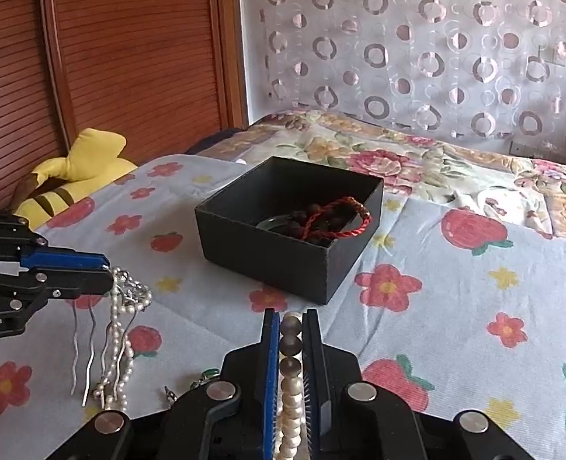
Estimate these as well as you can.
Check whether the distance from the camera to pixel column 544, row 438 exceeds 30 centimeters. nope
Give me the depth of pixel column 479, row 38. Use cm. 153.6 centimeters
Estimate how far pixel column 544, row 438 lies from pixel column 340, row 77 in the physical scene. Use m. 2.196 meters
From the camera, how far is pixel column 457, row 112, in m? 1.826 meters
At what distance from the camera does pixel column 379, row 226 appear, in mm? 366 millimeters
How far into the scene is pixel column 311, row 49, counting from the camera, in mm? 2044 millimeters
